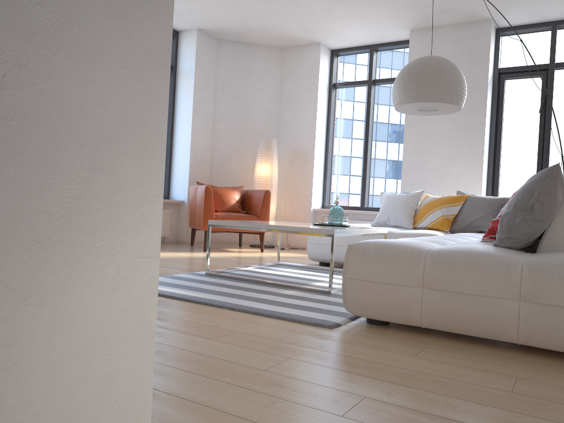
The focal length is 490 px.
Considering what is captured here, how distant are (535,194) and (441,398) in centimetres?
128

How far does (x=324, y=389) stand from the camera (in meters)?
1.55

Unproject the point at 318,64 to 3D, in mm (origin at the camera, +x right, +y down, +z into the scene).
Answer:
(524, -2140, 7096)

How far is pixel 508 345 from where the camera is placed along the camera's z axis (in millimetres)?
2245

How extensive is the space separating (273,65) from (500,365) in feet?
20.4

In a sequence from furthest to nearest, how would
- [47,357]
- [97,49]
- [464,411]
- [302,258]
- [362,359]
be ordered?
[302,258] > [362,359] > [464,411] > [97,49] > [47,357]

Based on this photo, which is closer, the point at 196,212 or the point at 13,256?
the point at 13,256

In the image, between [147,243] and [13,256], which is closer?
[13,256]

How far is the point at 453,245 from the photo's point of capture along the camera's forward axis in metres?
2.41

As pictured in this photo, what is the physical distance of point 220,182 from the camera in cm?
722

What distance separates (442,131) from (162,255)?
3.74m

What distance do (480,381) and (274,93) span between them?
6.21 meters

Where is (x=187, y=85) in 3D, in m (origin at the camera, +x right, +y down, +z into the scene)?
(-1.32, -1.76, 6.85)

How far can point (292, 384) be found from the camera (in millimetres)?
1580

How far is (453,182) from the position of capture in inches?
239

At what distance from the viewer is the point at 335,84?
7384 mm

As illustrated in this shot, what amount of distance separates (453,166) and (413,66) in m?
2.51

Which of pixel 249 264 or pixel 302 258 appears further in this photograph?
pixel 302 258

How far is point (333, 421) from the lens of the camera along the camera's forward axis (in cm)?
132

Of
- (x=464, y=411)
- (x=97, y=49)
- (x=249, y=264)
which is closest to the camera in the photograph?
(x=97, y=49)

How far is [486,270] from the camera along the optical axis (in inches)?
84.7

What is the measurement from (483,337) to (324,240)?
2.80 m

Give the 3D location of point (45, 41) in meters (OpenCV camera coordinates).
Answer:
(-0.30, -0.21, 0.62)
